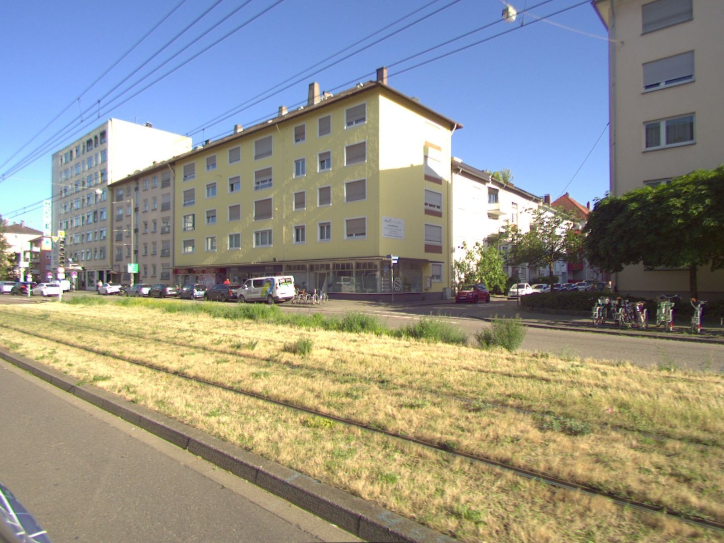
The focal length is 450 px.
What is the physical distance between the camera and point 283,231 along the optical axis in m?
39.7

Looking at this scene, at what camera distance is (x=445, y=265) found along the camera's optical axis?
129ft

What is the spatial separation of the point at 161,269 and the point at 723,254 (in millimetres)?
54267

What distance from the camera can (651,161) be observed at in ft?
71.1

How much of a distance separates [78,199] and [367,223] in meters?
62.4

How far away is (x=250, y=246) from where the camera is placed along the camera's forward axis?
1688 inches

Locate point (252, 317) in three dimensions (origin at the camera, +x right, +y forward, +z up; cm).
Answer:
(-353, 1446, -143)

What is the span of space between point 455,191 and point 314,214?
651 inches

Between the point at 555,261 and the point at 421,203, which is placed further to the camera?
the point at 421,203

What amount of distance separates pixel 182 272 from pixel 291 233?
1916 centimetres

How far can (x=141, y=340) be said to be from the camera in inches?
414

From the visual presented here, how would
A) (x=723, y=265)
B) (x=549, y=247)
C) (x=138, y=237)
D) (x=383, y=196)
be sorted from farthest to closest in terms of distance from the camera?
(x=138, y=237), (x=383, y=196), (x=549, y=247), (x=723, y=265)

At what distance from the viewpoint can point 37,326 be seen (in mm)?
14378

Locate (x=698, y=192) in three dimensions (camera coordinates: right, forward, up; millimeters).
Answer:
(11086, 14935, 2546)

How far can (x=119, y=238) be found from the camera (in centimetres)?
6395

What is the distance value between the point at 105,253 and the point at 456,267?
51.0 meters

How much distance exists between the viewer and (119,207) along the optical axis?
64.1 meters

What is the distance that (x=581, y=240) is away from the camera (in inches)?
813

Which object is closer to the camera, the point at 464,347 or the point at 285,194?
the point at 464,347

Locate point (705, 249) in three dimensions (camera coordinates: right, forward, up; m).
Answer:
(11.51, 15.22, 0.73)

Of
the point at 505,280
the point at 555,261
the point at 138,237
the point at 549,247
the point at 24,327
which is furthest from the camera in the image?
the point at 138,237

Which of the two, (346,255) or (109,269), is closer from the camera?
(346,255)

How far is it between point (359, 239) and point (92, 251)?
5417 cm
